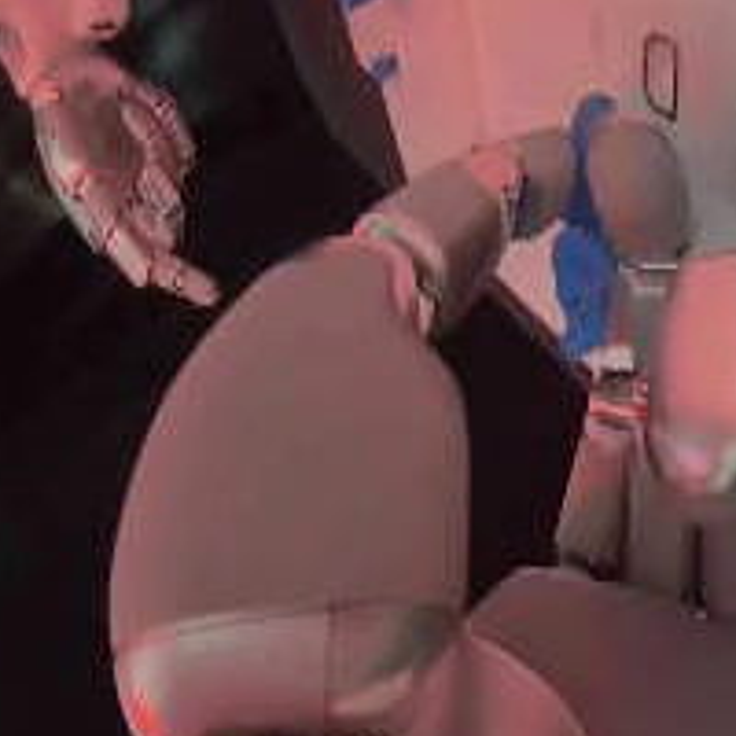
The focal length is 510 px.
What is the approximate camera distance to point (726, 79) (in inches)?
4.08

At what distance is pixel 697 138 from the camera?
0.411ft

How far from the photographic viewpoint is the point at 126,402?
1.13 metres

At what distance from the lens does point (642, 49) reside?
12.7 centimetres

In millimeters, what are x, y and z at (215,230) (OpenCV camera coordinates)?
(-371, -248, 1195)

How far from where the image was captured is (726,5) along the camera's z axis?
0.09m

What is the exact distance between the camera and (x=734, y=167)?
0.12 metres

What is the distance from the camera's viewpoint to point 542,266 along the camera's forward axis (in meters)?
0.29

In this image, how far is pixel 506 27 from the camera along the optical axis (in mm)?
184

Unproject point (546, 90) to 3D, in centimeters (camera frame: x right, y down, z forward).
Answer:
(6.9, -9.1, 18.5)

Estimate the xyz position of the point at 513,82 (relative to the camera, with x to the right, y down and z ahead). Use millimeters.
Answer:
(60, -101, 203)

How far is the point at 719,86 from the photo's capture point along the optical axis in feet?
0.35
